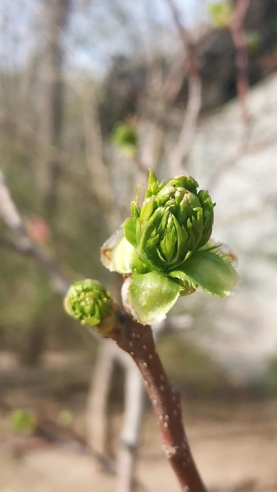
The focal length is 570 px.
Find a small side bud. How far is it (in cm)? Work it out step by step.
Location: (92, 306)
Edge pixels: (70, 286), (116, 329)
Apparent size = sqrt((116 - 70)^2 + (329 - 286)^2) = 63 px
True size ≈ 1.3 cm
Distance from the camera = focal length * true size / apparent size = 570 * 1.3 / 63 = 11.8 cm
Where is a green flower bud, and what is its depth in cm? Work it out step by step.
Location: (169, 222)
Edge pixels: (144, 262), (196, 182)
Apparent size = sqrt((196 - 144)^2 + (262 - 182)^2) = 95 px
True size ≈ 1.7 cm
Distance from the camera = focal length * true size / apparent size = 570 * 1.7 / 95 = 10.2 cm
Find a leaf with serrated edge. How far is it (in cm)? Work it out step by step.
Location: (210, 271)
Edge pixels: (188, 258), (234, 285)
Apparent size = sqrt((234 - 188)^2 + (285 - 258)^2) = 53 px
True size ≈ 1.0 cm
Distance from the camera = focal length * true size / apparent size = 570 * 1.0 / 53 = 10.8 cm
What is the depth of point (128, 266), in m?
0.110
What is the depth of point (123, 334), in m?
0.110
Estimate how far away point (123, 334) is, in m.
0.110
